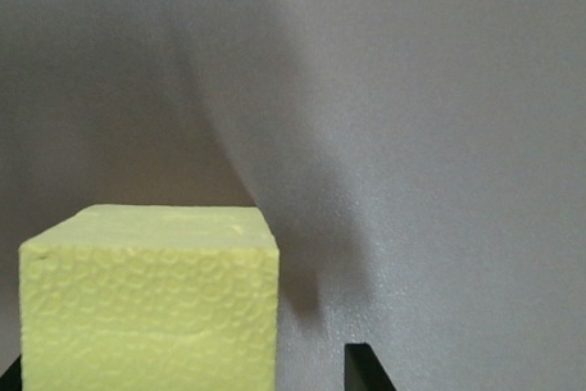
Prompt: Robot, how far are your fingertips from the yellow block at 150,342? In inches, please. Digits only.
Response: 2.5

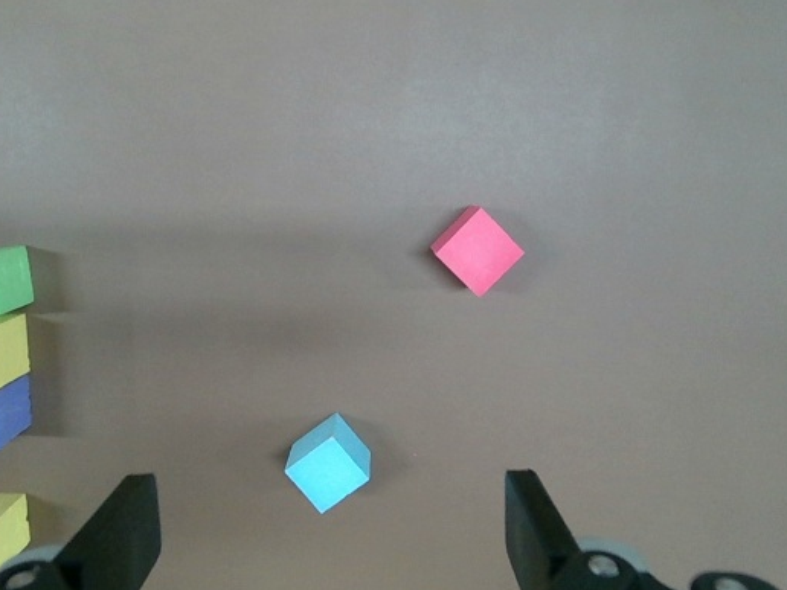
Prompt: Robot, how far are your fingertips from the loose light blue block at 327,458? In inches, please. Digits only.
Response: 16.8

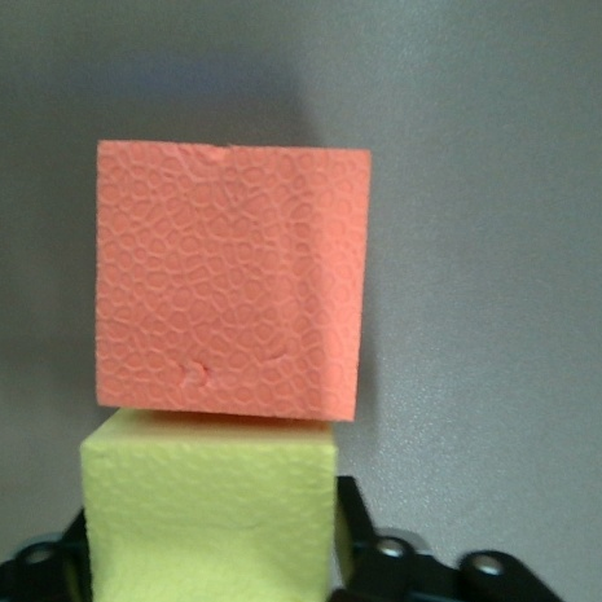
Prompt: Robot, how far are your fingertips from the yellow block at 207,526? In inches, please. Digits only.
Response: 2.0

